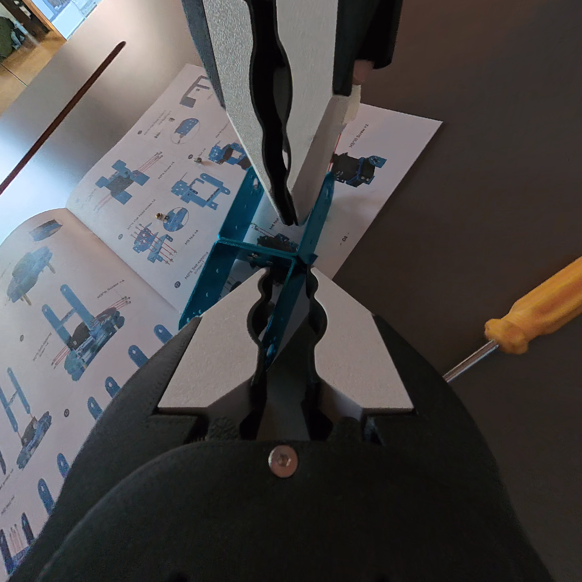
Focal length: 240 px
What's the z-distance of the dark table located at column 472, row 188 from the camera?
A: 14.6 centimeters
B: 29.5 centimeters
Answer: A
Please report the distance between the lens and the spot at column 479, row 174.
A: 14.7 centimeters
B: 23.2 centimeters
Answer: A
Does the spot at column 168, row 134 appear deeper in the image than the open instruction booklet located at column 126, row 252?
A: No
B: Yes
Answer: B
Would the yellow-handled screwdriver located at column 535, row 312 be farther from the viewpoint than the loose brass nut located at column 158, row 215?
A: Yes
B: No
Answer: B
